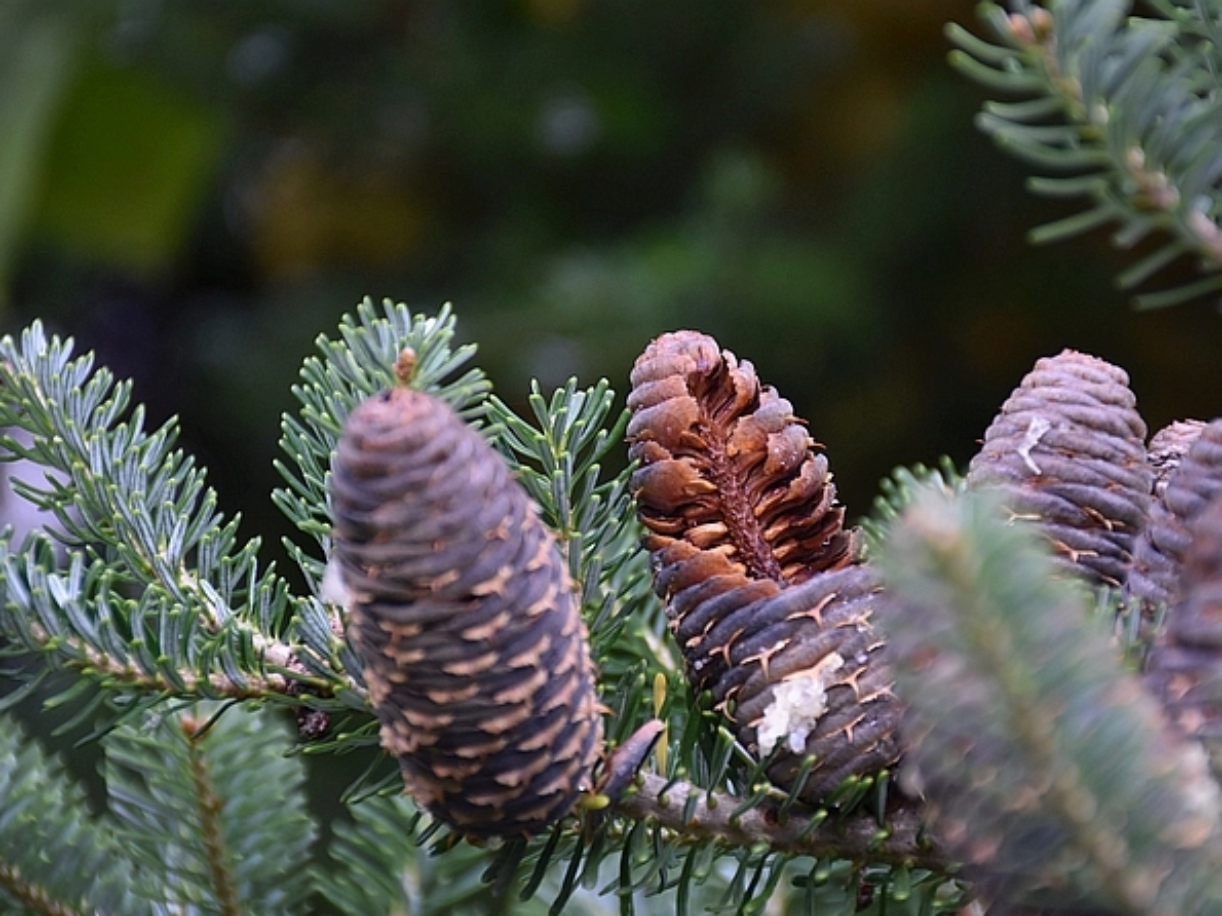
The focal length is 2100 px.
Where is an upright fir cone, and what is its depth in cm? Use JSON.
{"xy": [756, 565], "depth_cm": 30.0}
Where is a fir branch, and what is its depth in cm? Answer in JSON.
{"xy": [1046, 734], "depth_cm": 20.0}
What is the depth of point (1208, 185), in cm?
26.5
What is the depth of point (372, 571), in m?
0.249
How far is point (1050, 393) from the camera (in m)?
0.301
